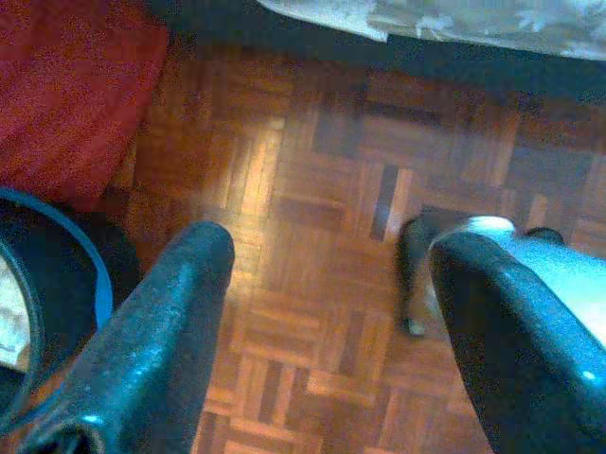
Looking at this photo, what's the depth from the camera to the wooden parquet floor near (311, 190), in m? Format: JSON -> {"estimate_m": 0.630}
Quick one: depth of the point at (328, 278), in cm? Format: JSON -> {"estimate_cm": 64.3}
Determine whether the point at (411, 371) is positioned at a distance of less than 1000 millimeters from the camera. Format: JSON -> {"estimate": true}
